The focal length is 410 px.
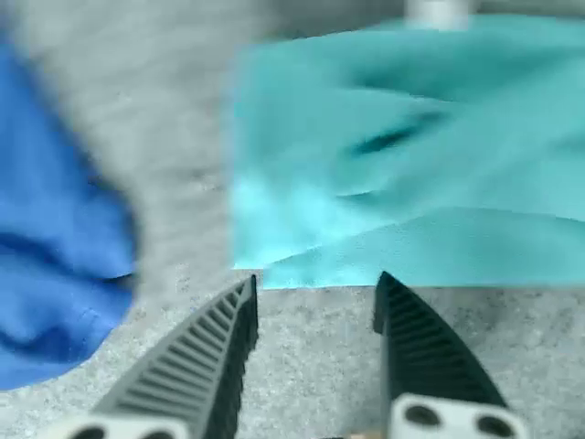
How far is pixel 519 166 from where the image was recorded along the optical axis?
17.1 cm

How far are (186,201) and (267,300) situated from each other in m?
0.06

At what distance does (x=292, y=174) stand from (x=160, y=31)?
0.237 ft

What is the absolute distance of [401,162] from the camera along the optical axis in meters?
0.17

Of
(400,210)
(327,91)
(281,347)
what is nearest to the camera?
(327,91)

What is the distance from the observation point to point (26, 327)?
6.63 inches

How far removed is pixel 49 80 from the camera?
0.513 feet

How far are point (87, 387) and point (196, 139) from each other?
15.5cm

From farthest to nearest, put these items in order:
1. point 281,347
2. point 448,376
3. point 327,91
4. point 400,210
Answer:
point 281,347
point 400,210
point 327,91
point 448,376

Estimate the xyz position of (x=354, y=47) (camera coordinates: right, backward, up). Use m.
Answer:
(0.023, -0.149, 0.062)

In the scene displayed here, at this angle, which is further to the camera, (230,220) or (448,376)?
(230,220)

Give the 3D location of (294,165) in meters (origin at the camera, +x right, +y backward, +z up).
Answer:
(0.002, -0.170, 0.023)

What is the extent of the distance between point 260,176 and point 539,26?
118mm

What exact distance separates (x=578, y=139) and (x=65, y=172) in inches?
7.97

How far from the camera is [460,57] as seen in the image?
153 millimetres

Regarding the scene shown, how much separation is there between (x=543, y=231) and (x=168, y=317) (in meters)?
0.18

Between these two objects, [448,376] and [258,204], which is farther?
[258,204]

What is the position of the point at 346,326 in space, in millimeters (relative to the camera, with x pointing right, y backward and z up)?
(29, -215, -55)

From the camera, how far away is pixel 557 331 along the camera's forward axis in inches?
8.87

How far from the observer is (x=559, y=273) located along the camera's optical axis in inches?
7.62

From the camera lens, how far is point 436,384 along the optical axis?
0.276ft

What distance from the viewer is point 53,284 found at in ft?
0.55

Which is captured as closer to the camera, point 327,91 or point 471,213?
point 327,91
